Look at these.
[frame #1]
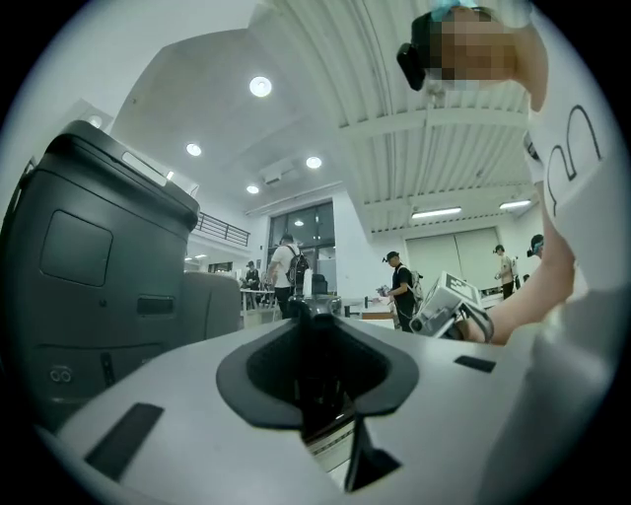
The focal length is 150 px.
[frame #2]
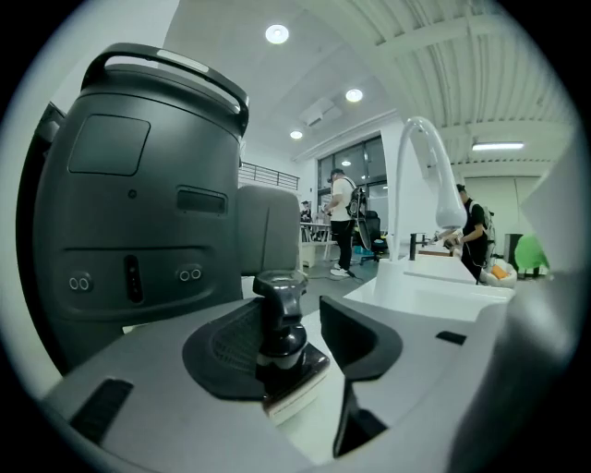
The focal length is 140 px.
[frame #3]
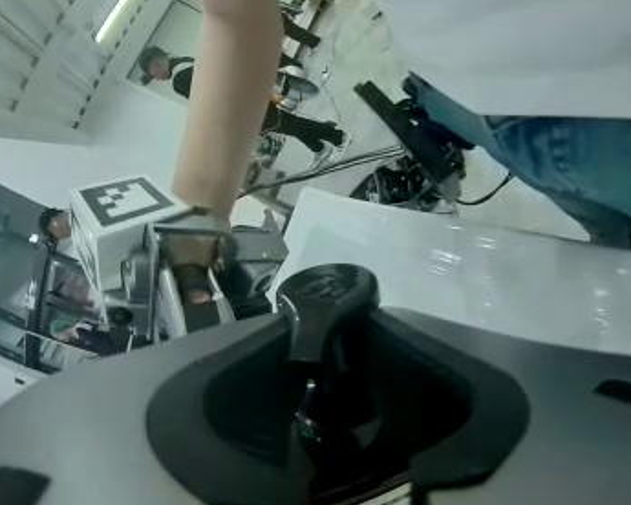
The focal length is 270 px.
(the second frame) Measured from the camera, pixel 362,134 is 385 cm away.
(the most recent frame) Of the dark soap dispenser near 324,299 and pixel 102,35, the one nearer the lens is the dark soap dispenser near 324,299.
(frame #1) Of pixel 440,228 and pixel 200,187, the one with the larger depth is pixel 200,187.
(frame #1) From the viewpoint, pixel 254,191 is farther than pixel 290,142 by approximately 166 cm.
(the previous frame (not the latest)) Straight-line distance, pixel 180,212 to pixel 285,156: 662 cm.
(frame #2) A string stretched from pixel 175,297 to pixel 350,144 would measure 584 cm.
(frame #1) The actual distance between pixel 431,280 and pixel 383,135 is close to 400 cm.
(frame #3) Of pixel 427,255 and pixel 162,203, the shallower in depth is pixel 162,203.
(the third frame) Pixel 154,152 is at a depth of 361 cm.
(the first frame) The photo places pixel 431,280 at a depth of 353 cm.
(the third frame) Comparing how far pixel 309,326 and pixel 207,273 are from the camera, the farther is pixel 207,273.
